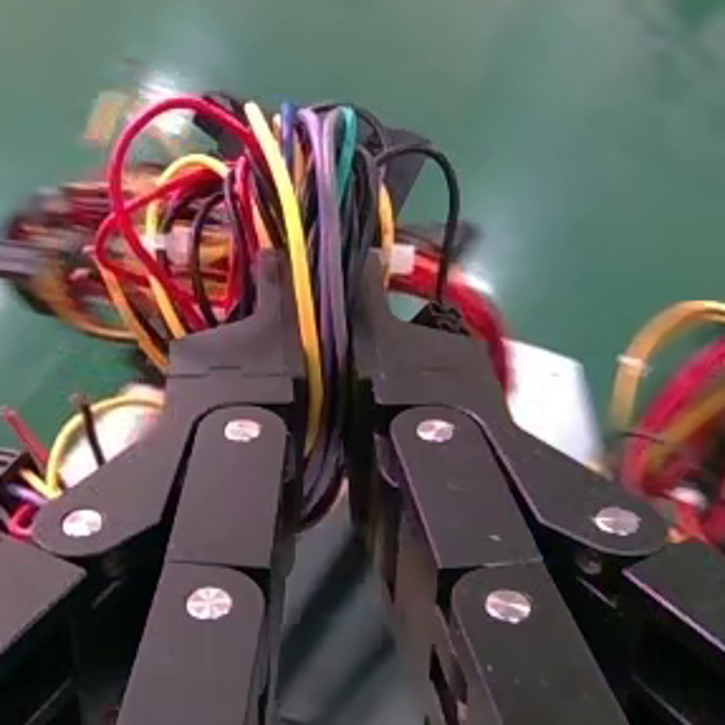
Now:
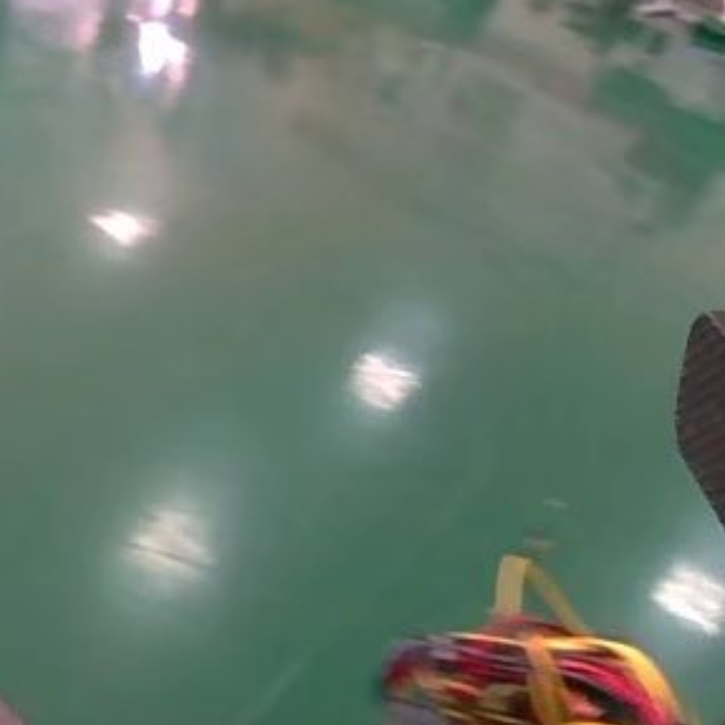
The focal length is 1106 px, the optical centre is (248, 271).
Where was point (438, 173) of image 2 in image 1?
out of view
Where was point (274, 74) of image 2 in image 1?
out of view
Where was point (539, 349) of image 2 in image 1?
[299, 53]
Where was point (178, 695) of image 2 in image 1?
out of view
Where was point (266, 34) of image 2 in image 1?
out of view
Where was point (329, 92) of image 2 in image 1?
out of view
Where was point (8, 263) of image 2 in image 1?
out of view
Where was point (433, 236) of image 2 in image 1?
out of view
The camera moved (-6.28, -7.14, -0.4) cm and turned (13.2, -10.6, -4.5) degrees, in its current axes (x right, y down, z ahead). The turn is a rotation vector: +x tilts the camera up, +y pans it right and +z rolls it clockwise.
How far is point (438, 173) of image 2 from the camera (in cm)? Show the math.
Match in image 1: out of view, so can't triangulate
Depth by eye ≈ 350.0 cm
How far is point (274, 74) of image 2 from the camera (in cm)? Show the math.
Match in image 1: out of view, so can't triangulate
Depth by eye ≈ 378.6 cm
